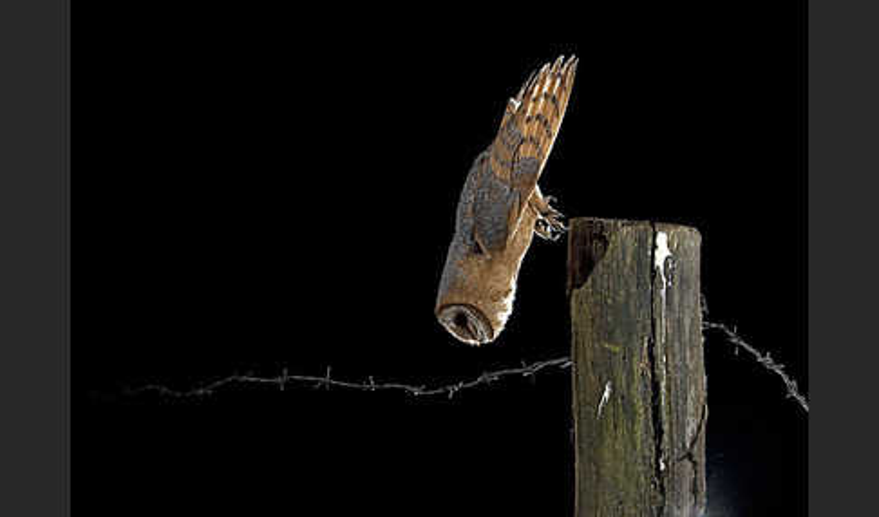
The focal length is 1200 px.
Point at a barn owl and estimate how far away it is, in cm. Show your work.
Location: (503, 208)
Opposite edges: (460, 338), (561, 56)
Apparent size = sqrt((561 - 460)^2 + (338 - 56)^2) = 300 px
Real size: about 37.0 cm
Distance = focal length * real size / apparent size = 1200 * 37.0 / 300 = 148.0 cm
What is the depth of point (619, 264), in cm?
135.4
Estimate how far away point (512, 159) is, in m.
1.453
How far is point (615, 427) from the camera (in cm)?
136.5
